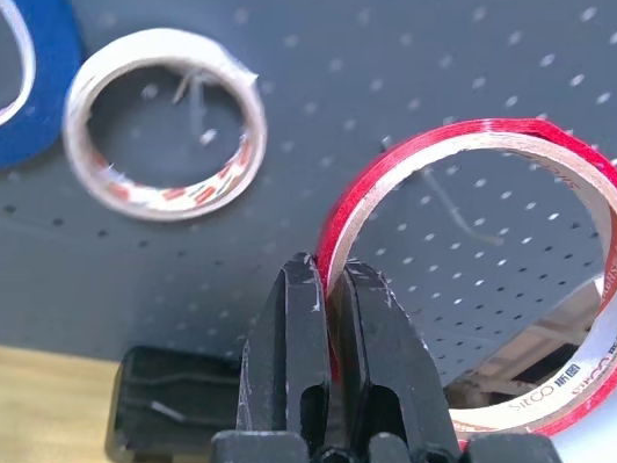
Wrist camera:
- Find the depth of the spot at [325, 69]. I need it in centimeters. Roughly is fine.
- Roughly 23 cm
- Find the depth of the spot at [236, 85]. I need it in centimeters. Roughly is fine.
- Roughly 21 cm
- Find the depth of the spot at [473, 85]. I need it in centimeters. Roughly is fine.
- Roughly 25 cm
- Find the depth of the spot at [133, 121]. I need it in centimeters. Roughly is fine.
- Roughly 22 cm
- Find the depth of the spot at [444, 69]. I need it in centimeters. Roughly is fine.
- Roughly 24 cm
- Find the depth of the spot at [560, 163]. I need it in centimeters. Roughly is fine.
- Roughly 12 cm
